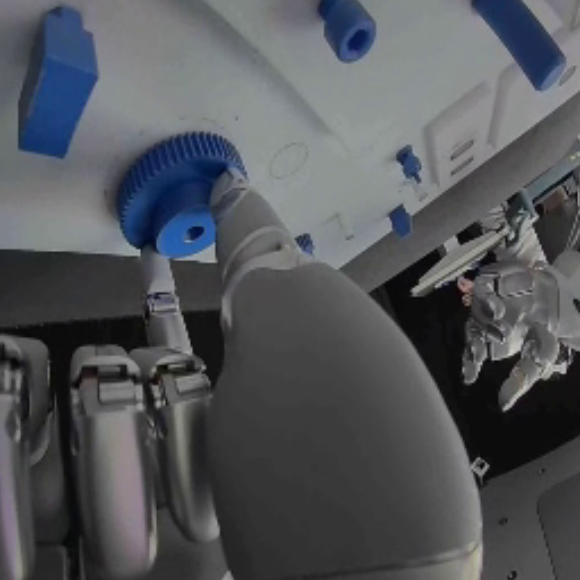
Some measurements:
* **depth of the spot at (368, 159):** 19.7 centimetres
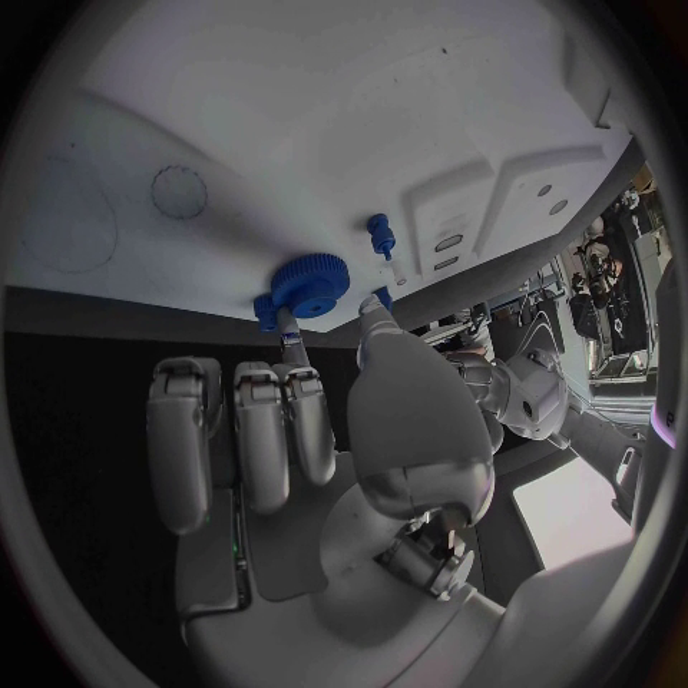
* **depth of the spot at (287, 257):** 11.5 centimetres
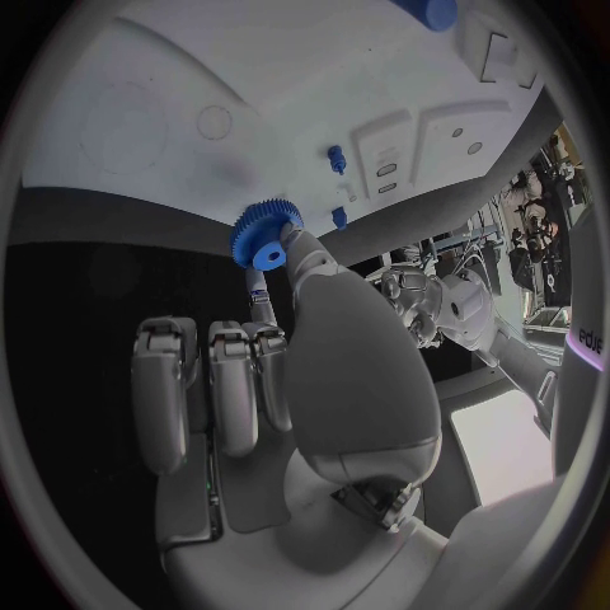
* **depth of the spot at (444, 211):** 30.1 centimetres
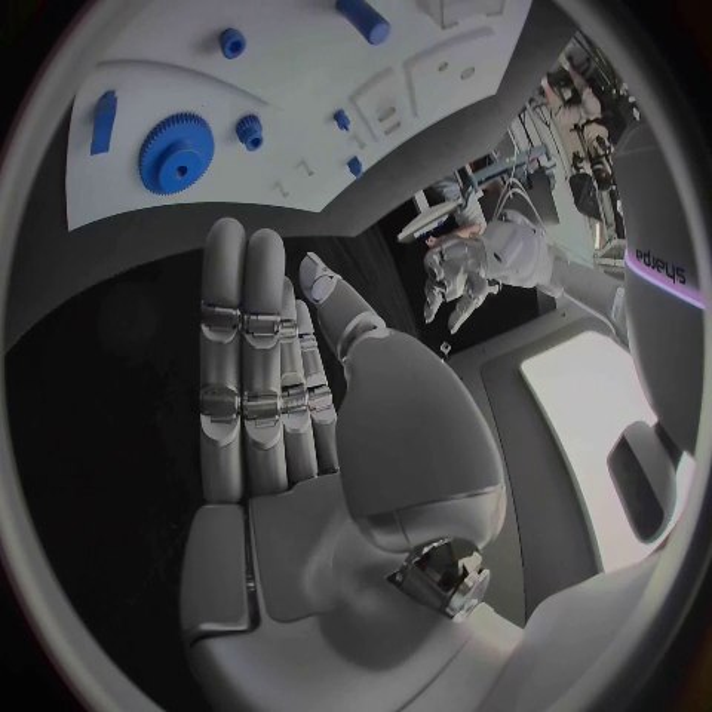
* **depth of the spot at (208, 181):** 14.0 centimetres
